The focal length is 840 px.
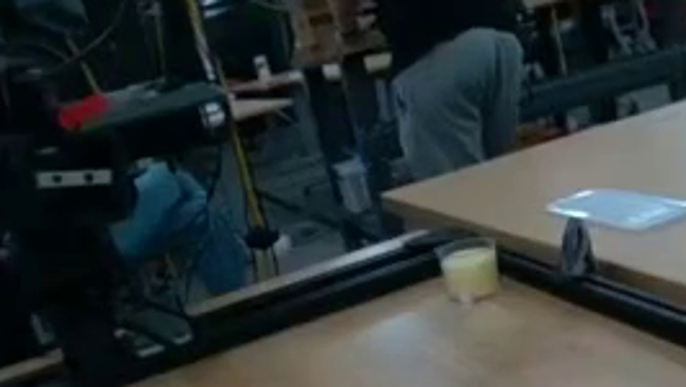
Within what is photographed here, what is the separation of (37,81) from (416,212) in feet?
1.663

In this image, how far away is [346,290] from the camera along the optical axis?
763 mm

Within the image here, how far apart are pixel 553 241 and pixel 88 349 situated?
0.411m

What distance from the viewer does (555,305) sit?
641 millimetres

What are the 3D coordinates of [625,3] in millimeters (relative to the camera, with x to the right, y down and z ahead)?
(887, -589, 2660)

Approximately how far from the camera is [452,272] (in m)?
0.704

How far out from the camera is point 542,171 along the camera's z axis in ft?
3.356

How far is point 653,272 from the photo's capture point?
2.030 feet

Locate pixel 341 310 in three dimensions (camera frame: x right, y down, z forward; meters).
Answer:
(-0.001, 0.107, 0.756)

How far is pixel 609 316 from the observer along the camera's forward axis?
593 mm

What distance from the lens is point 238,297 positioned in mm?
791

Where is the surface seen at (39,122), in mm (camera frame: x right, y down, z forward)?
(-205, -47, 582)

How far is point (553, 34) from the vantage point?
8.582ft

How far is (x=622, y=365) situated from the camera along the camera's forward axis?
513mm
